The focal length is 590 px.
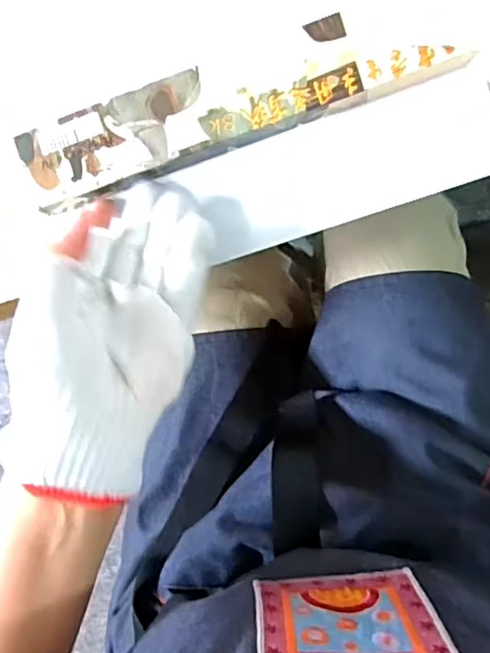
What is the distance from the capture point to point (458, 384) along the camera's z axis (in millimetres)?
465

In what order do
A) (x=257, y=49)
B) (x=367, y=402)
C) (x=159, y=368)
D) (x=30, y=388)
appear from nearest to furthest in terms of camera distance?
(x=30, y=388) < (x=159, y=368) < (x=257, y=49) < (x=367, y=402)

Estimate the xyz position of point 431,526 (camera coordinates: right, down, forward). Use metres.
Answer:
(0.125, 0.134, 0.390)

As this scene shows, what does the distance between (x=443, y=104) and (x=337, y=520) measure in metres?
0.276

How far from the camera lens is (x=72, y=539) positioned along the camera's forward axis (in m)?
0.270

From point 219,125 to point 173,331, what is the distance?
12.2 cm

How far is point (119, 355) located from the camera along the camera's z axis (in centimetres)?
28.6

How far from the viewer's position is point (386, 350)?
18.99 inches

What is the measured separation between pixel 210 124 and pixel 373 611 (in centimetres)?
26.6

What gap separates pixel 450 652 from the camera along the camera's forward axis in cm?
23.7

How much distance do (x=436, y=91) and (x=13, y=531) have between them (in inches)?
12.55

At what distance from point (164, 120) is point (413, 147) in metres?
0.144

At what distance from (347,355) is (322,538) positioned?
164 mm

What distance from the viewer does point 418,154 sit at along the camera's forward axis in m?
0.346

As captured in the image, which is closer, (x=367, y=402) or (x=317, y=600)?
(x=317, y=600)

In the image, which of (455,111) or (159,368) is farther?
(455,111)

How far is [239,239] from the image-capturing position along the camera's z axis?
1.150 feet

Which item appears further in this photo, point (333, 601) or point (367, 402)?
point (367, 402)

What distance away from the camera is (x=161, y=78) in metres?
0.338

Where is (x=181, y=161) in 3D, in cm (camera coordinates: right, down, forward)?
(-3.7, -9.5, 34.5)

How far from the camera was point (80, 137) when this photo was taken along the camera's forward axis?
0.345 m

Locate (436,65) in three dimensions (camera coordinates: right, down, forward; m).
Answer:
(0.101, -0.138, 0.316)

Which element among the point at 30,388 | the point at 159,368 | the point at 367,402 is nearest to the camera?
the point at 30,388
